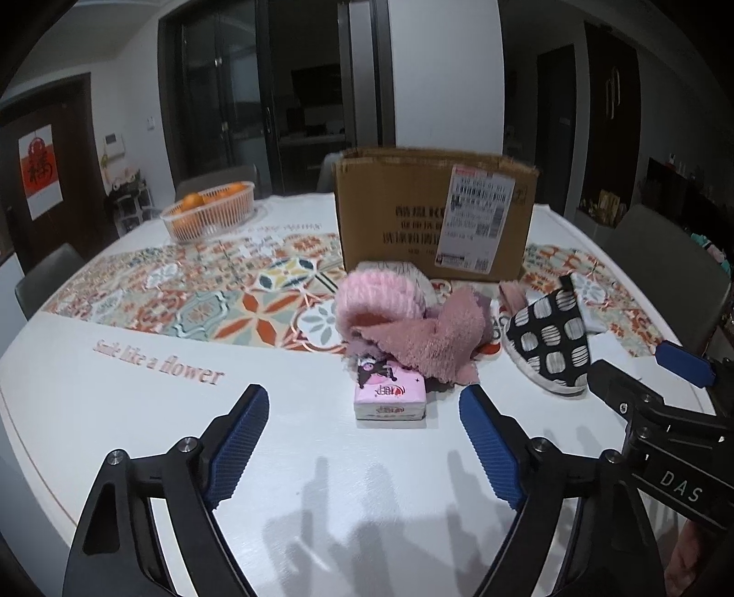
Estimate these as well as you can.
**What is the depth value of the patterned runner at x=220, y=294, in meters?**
0.361 meters

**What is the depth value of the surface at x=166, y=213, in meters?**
0.570 meters

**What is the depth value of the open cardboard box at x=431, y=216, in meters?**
0.300 meters

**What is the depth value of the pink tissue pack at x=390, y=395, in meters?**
0.192 meters

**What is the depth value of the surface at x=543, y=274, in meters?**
0.361 meters

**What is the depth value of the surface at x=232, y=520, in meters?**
0.139 meters

